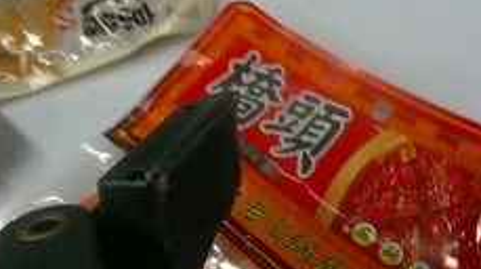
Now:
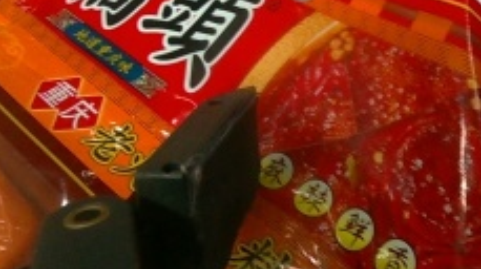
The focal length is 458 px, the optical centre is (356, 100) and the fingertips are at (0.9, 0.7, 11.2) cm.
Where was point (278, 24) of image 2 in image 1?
[362, 134]
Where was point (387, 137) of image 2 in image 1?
[441, 216]
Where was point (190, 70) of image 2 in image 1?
[300, 162]
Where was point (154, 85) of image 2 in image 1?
[276, 171]
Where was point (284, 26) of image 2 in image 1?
[367, 136]
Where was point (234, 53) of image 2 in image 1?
[331, 152]
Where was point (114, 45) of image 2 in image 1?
[245, 140]
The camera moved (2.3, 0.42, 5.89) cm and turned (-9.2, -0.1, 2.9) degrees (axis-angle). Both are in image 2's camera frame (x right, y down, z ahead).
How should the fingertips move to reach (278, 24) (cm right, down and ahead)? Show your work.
In image 1: (362, 134)
Lens distortion: small
With the camera's turn undone = (362, 134) rotated by (9.2, 0.1, -2.9) degrees = (363, 60)
Shift in x = 363 - 278 = 85 px
Pixels from centre = 363 - 356 = 7 px
Depth = (focal length × move right - pixels from centre × move ahead) / shift = (458 × 2.3 - 7 × 5.89) / 85 = (1053.4 - 41.23) / 85 = 1012.17 / 85 = 11.9 cm
Right of the camera = (x - centre x) × depth / focal length = (278 - 356) × 11.9 / 458 = -2.0 cm
Down from the camera = (y - centre y) × depth / focal length = (24 - 100) × 11.9 / 458 = -2.0 cm
From the fingertips = (right, down, depth) - fingertips = (-2.0, -2.0, 11.9) - (0.9, 0.7, 11.2) = (-2.9, -2.7, 0.7) cm
If I closed now, would that point be between the fingertips? no
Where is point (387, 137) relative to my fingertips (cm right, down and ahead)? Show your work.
In image 1: (441, 216)
Lens distortion: small
With the camera's turn undone = (441, 216) rotated by (9.2, 0.1, -2.9) degrees = (443, 136)
Shift in x = 443 - 387 = 56 px
Pixels from centre = 443 - 356 = 87 px
Depth = (focal length × move right - pixels from centre × move ahead) / shift = (458 × 2.3 - 87 × 5.89) / 56 = (1053.4 - 512.43) / 56 = 540.97 / 56 = 9.7 cm
Right of the camera = (x - centre x) × depth / focal length = (387 - 356) × 9.7 / 458 = 0.7 cm
Down from the camera = (y - centre y) × depth / focal length = (137 - 100) × 9.7 / 458 = 0.8 cm
From the fingertips = (right, down, depth) - fingertips = (0.7, 0.8, 9.7) - (0.9, 0.7, 11.2) = (-0.2, 0.1, -1.5) cm
If I closed now, would that point be between the fingertips? yes
